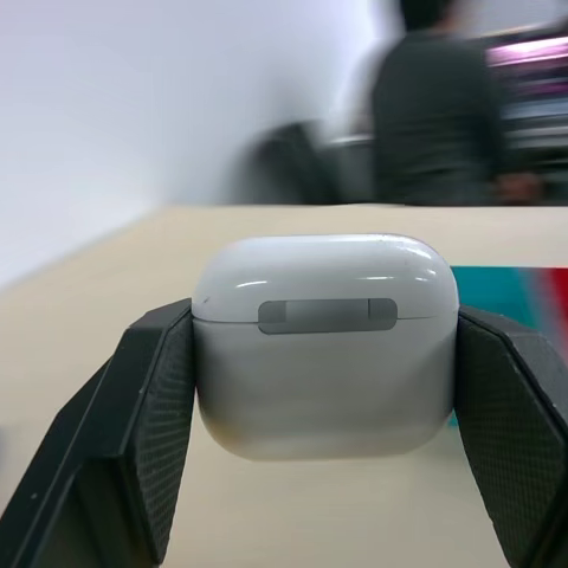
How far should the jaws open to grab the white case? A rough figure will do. approx. 49 millimeters
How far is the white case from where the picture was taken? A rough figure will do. approx. 86 millimeters
